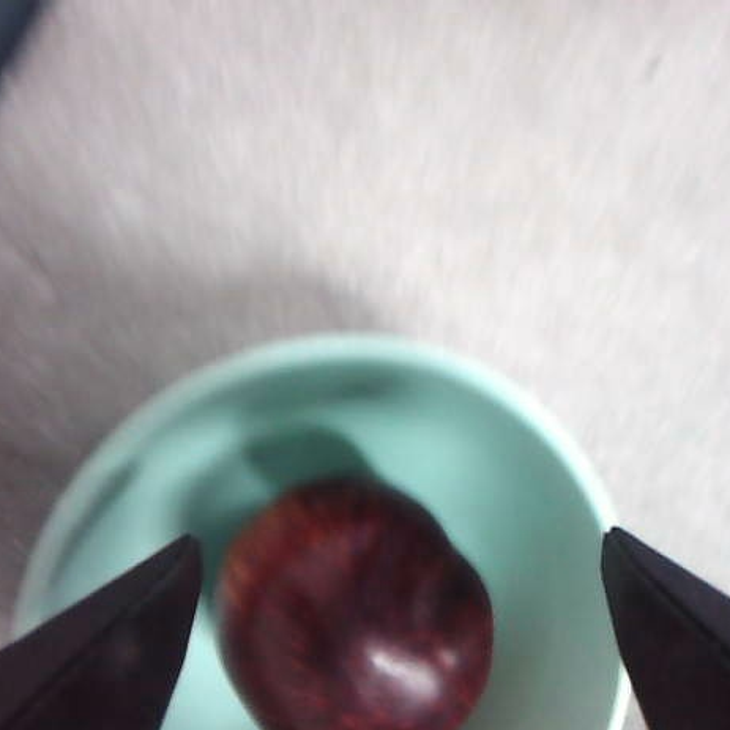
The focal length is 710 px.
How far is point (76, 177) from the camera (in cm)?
18.4
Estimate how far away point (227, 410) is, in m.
0.177
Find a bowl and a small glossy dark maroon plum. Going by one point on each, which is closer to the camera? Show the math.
Bowl: pixel (278, 417), depth ≈ 18.4 cm
Small glossy dark maroon plum: pixel (358, 623), depth ≈ 14.6 cm
Compare the depths: 14.6 < 18.4
Closer to the camera: small glossy dark maroon plum
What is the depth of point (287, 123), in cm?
19.6
